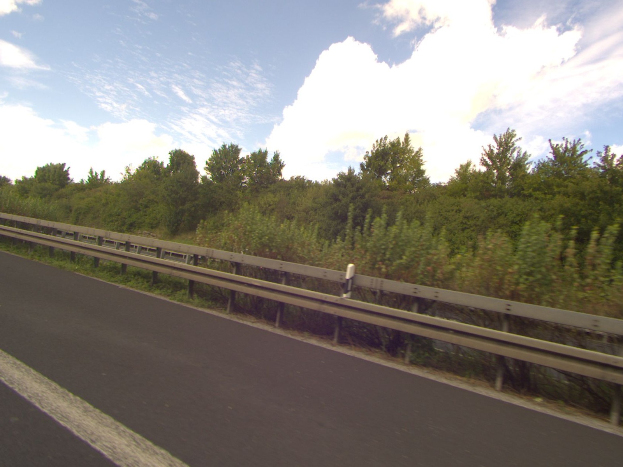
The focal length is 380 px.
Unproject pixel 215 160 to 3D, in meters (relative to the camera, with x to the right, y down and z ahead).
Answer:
(-12.37, -9.12, 50.34)

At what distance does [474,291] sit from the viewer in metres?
5.68

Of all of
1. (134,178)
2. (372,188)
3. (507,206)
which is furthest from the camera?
(134,178)

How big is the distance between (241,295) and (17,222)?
1027 cm

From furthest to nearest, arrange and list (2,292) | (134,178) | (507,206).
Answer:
(134,178)
(507,206)
(2,292)

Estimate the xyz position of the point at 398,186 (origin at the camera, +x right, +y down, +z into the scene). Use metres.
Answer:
(7.96, -4.05, 34.88)

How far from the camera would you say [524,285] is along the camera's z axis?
5.23 metres

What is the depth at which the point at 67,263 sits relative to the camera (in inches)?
458

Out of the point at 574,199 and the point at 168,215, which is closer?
the point at 574,199

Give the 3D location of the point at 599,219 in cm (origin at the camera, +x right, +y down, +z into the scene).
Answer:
(1633, -78, 2141)

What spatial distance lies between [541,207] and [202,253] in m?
24.5

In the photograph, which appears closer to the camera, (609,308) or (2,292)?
(609,308)

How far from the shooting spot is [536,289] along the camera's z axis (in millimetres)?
5462

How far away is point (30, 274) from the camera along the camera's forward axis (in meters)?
8.93

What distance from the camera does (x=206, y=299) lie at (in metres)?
8.73

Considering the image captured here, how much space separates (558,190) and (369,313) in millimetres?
26121

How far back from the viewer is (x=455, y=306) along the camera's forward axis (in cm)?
595

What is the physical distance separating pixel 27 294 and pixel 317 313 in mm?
5171

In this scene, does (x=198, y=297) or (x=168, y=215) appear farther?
(x=168, y=215)

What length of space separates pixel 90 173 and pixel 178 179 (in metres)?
41.2

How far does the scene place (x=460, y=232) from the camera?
27.5m

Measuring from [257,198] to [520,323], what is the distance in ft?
127

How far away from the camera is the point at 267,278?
27.3 feet
